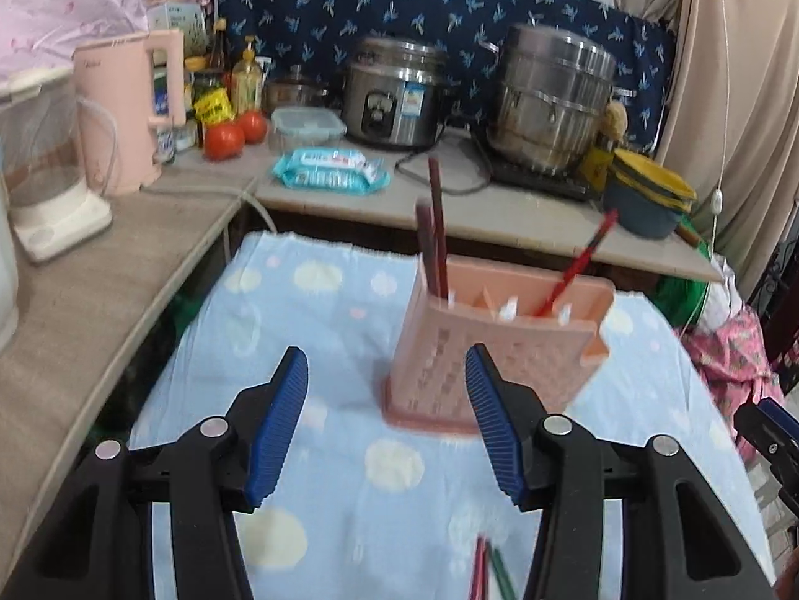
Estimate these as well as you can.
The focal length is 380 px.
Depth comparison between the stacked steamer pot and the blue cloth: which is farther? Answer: the stacked steamer pot
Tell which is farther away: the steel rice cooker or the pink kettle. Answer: the steel rice cooker
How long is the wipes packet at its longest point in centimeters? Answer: 20 cm
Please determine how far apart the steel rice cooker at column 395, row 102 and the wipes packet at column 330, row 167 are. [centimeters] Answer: 26 cm
